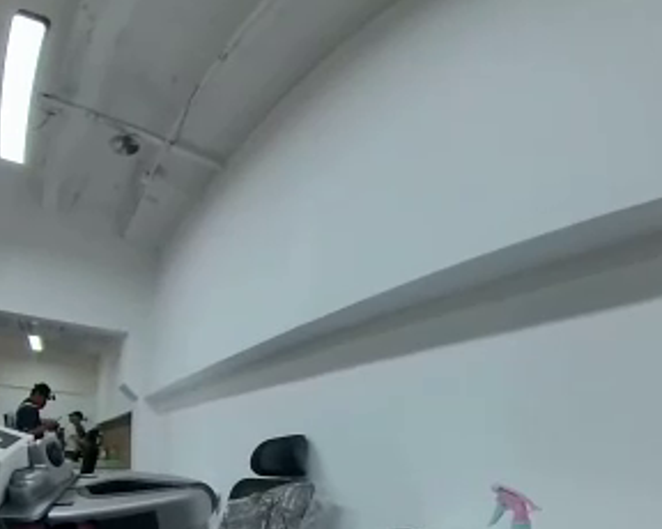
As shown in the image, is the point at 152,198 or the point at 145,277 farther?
the point at 145,277

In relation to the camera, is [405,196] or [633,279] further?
[405,196]

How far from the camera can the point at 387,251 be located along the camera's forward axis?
1053 millimetres

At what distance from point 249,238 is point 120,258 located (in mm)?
2553

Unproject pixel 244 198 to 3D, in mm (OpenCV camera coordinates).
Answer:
(-518, -399, 2194)

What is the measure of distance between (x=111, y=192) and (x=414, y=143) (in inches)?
133.70

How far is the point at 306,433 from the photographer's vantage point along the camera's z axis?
1.33 meters

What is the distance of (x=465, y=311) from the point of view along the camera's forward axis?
947 millimetres

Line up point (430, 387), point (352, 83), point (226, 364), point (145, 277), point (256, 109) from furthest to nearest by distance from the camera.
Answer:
point (145, 277) → point (256, 109) → point (226, 364) → point (352, 83) → point (430, 387)

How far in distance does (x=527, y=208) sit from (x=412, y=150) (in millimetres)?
496

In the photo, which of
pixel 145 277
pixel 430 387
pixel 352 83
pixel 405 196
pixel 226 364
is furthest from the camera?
pixel 145 277

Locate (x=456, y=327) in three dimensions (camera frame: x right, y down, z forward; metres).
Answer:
(0.360, 0.175, 0.951)

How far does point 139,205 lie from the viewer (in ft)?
10.88

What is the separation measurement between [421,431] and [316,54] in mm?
2140

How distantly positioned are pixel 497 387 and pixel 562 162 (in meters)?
0.59

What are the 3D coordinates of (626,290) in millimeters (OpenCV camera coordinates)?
(665, 23, 621)

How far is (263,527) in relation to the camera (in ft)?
3.34

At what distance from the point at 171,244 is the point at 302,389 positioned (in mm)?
2734

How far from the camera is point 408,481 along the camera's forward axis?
0.89 m

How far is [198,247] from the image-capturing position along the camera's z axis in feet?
8.86

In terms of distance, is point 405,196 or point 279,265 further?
point 279,265

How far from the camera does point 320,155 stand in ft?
5.29

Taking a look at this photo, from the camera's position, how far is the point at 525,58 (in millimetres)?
913
